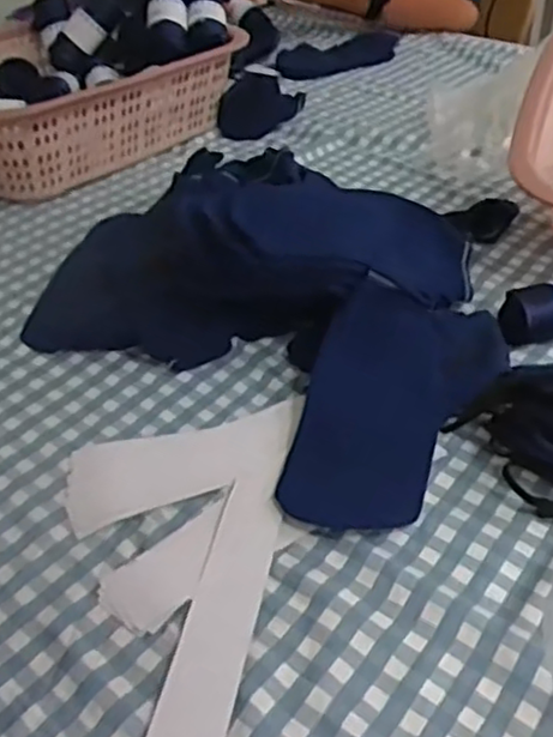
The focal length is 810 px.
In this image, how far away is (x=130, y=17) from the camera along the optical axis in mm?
897

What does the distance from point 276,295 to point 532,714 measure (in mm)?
317

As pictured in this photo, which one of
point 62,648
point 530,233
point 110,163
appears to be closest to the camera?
point 62,648

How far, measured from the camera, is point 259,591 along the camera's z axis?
1.421ft

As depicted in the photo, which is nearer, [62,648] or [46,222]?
[62,648]

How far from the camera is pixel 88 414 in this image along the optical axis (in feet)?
1.820

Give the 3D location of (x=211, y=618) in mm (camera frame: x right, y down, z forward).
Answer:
(-33, 126, 418)

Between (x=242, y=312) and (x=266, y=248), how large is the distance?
0.062m

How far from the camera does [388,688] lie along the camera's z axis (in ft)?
1.281

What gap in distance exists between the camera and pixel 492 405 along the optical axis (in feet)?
1.719

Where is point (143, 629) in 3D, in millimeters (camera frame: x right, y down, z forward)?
(-66, 130, 415)

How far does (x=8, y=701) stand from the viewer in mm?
389

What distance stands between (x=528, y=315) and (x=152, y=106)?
467 millimetres

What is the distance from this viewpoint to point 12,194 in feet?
2.566

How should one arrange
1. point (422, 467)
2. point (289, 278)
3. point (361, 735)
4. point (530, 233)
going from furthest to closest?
1. point (530, 233)
2. point (289, 278)
3. point (422, 467)
4. point (361, 735)

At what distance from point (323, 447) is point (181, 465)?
0.289 ft

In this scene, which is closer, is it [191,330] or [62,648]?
[62,648]

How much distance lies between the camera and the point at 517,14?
5.212 feet

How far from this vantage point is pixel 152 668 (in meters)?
0.400

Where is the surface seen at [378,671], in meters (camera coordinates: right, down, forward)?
(0.049, 0.145, 0.398)

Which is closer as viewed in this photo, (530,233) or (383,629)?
(383,629)

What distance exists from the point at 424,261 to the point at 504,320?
75mm
